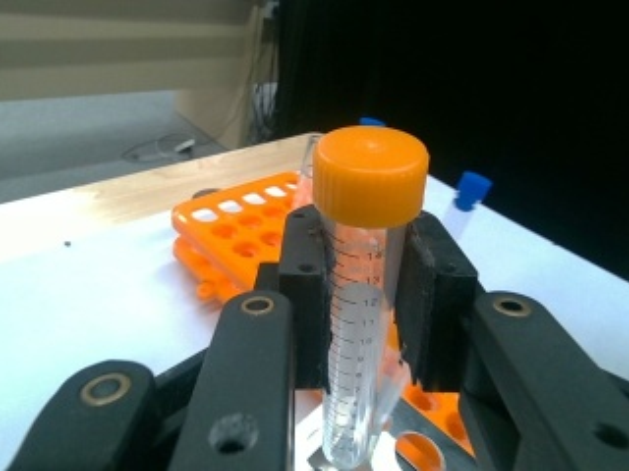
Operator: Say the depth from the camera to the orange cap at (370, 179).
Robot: 0.081 metres
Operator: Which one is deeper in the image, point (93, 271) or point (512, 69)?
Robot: Point (512, 69)
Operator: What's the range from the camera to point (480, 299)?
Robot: 0.076 metres
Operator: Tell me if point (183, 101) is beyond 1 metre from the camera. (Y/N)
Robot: Y
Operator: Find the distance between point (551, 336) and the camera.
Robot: 0.065 metres
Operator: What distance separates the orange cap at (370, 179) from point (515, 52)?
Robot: 1.103 metres
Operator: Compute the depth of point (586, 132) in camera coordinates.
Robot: 0.920 metres
